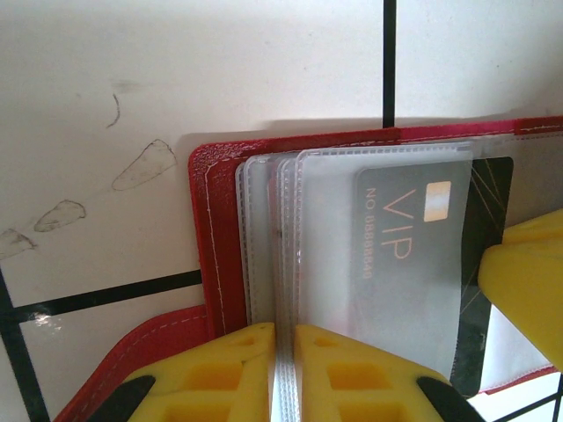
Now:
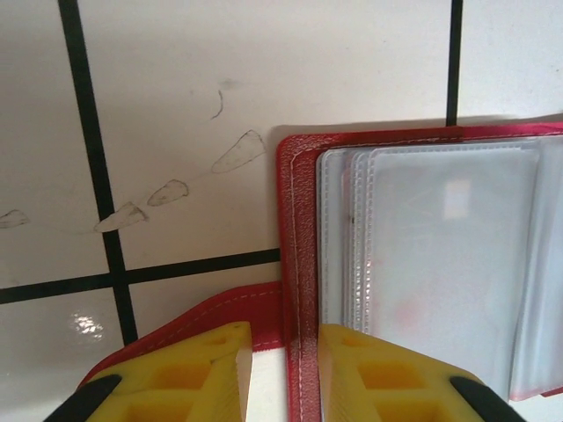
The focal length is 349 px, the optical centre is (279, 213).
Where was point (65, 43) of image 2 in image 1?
out of view
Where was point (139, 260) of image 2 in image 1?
[30, 295]
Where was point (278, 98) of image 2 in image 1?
[187, 101]
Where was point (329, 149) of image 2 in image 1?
[251, 157]
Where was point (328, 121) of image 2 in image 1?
[249, 126]
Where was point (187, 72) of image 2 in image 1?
[70, 72]
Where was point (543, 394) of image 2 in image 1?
[487, 392]
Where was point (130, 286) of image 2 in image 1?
[22, 325]
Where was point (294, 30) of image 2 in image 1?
[201, 21]
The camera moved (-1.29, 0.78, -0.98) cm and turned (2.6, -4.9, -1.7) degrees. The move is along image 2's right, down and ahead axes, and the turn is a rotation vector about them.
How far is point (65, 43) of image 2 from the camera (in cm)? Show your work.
Match in image 1: out of view, so can't triangulate
Depth by eye ≈ 7.6 cm
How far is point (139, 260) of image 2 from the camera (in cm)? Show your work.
Match in image 1: (30, 295)
Lens distortion: small
Corrected for the turn = (30, 295) rotated by (-2.6, 4.9, 1.7) degrees = (68, 300)
Disparity in x = 68 - 139 = -71 px
Pixels from centre = 68 - 279 = -211 px
Depth = (focal length · move right - pixels from centre · move ahead) / disparity = (349 · (-1.29) - (-211) · (-0.98)) / (-71) = (-450.21 - 206.78) / (-71) = -656.99 / (-71) = 9.3 cm
